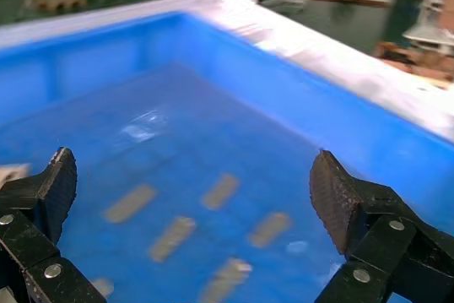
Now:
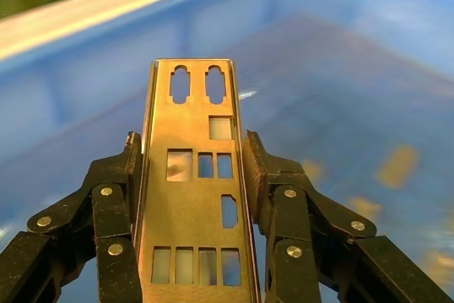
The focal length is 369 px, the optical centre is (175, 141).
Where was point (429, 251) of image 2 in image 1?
[226, 260]
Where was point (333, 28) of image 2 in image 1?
[197, 79]
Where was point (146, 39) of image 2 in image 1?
[11, 74]
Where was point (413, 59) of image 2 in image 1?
[253, 107]
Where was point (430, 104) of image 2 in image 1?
[259, 143]
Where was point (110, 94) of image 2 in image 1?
out of view
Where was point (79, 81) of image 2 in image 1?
out of view
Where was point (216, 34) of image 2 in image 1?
[87, 76]
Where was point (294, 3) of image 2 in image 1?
[167, 57]
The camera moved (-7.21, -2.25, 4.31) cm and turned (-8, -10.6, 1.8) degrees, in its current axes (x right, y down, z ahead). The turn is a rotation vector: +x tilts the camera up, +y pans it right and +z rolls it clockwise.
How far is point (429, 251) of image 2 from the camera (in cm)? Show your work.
Same point in image 1: (226, 260)
Lens distortion: small
With the camera's turn undone = (226, 260) rotated by (8, 10.6, -1.8) degrees = (298, 206)
Disparity in x = 298 - 429 = -131 px
Pixels from centre = 298 - 175 = 123 px
Depth = (focal length * move right - pixels from centre * move ahead) / disparity = (369 * (-7.21) - 123 * 4.31) / (-131) = (-2660.49 - 530.13) / (-131) = -3190.62 / (-131) = 24.4 cm
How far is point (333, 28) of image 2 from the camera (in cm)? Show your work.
Same point in image 1: (197, 79)
Lens distortion: small
With the camera's turn undone = (197, 79) rotated by (8, 10.6, -1.8) degrees = (266, 20)
Disparity in x = 266 - 333 = -67 px
Pixels from centre = 266 - 175 = 91 px
Depth = (focal length * move right - pixels from centre * move ahead) / disparity = (369 * (-7.21) - 91 * 4.31) / (-67) = (-2660.49 - 392.21) / (-67) = -3052.7 / (-67) = 45.6 cm
